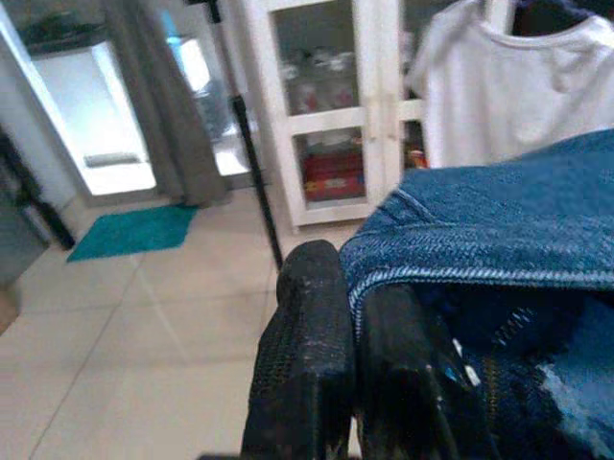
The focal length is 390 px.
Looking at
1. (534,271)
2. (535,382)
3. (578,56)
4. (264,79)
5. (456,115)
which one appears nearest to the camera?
(534,271)

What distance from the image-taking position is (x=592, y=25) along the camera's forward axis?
527mm

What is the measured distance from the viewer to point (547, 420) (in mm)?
110

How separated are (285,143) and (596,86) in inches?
30.72

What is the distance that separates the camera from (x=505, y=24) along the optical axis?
97.6 centimetres

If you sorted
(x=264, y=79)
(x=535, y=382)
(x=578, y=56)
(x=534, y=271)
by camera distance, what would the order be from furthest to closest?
(x=264, y=79) → (x=578, y=56) → (x=535, y=382) → (x=534, y=271)

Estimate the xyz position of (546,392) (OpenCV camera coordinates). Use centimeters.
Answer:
(6.9, 4.7, 11.2)

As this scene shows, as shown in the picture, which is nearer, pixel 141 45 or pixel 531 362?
pixel 531 362

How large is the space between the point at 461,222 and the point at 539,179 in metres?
0.034

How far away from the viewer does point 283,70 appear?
1096mm

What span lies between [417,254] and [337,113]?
1095 millimetres

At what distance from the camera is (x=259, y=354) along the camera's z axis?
0.216 ft

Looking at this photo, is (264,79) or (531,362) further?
(264,79)

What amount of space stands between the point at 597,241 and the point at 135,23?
143.2 cm

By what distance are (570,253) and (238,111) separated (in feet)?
1.978

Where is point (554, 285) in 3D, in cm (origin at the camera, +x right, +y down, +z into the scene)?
(4.4, 1.0, 6.9)

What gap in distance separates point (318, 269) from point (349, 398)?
0.025 m

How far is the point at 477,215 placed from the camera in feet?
0.311

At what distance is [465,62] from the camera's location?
0.665 meters

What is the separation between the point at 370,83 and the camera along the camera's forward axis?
3.513 ft

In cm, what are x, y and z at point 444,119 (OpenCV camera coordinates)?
(26.3, -21.8, 75.4)

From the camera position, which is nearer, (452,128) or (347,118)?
(452,128)

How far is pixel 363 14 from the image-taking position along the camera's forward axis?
3.206ft
